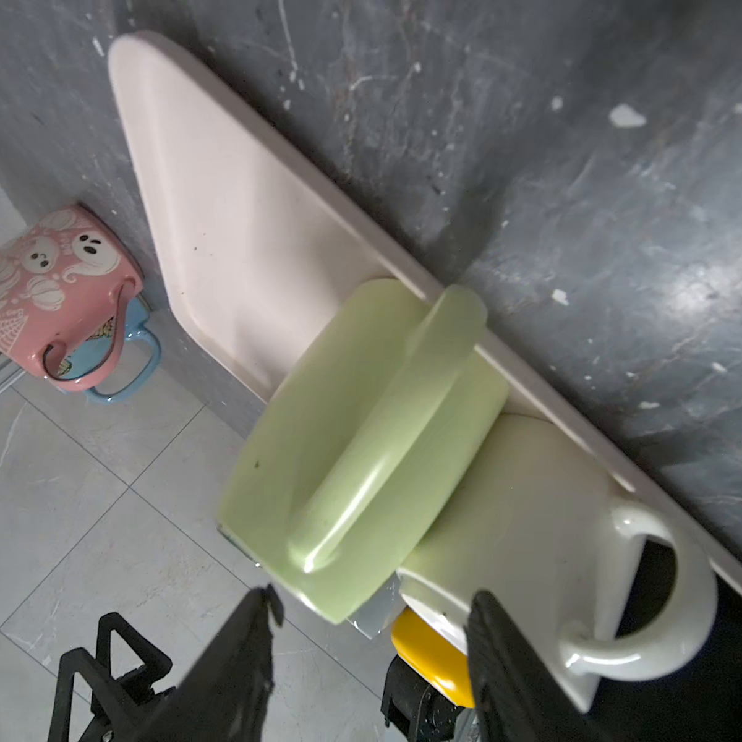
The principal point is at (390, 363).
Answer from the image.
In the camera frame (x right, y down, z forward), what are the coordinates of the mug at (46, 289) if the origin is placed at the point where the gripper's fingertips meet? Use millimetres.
(-246, -109, 226)
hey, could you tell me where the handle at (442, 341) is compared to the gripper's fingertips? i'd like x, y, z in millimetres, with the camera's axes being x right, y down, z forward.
(21, -58, 16)
